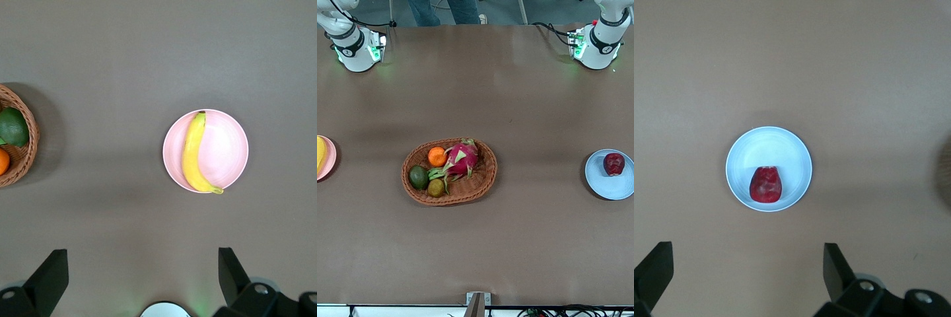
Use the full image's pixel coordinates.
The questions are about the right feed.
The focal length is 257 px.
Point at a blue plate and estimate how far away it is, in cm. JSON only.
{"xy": [769, 147], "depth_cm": 60.6}
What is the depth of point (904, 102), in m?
0.600
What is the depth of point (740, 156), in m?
0.605
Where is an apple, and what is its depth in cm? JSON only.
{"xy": [765, 184], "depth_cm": 54.6}
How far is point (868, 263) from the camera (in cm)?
64.1
